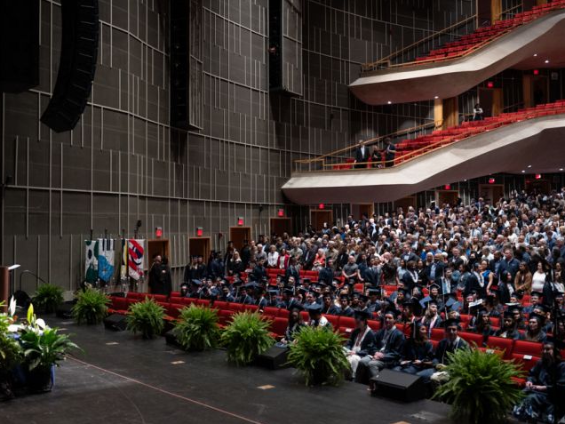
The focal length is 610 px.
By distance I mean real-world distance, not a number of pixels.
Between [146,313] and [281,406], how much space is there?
4682 millimetres

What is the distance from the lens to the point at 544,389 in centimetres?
688

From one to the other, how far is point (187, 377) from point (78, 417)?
224 cm

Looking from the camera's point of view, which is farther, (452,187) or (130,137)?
(452,187)

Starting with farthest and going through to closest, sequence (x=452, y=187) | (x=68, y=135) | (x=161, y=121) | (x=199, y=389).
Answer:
(x=452, y=187) > (x=161, y=121) > (x=68, y=135) > (x=199, y=389)

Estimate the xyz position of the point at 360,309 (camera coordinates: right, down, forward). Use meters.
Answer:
(1.20, 1.52, 9.65)

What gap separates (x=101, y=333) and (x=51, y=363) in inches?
184

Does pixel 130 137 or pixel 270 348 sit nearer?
pixel 270 348

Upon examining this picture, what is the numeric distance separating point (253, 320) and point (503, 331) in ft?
11.4

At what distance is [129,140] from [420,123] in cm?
1771

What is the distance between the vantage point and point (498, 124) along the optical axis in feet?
78.1

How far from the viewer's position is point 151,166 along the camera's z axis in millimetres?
18297

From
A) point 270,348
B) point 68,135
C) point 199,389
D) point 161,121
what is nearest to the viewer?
point 199,389

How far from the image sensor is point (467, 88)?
2722 cm

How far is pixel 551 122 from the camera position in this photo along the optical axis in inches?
906

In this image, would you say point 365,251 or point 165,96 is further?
point 165,96

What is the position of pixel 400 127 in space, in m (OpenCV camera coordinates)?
(5.72, -4.12, 30.05)

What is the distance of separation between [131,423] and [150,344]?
179 inches

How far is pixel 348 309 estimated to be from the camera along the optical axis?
10.6 meters

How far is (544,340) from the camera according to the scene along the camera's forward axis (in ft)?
26.3

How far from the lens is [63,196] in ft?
49.5

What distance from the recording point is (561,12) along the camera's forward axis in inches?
947

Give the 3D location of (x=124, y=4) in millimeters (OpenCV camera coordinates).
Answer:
(-4468, -5868, 16935)
